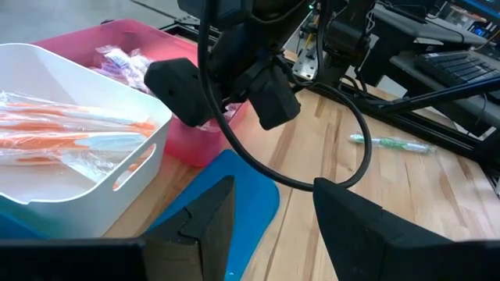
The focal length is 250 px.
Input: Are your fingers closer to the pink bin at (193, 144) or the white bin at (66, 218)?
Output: white bin
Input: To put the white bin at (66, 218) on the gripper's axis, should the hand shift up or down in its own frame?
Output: down
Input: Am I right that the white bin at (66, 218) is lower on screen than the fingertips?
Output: yes
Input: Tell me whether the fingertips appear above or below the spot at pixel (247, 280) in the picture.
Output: above
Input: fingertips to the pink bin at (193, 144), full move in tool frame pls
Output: left 3.1 inches, down 1.8 inches, forward 6.9 inches
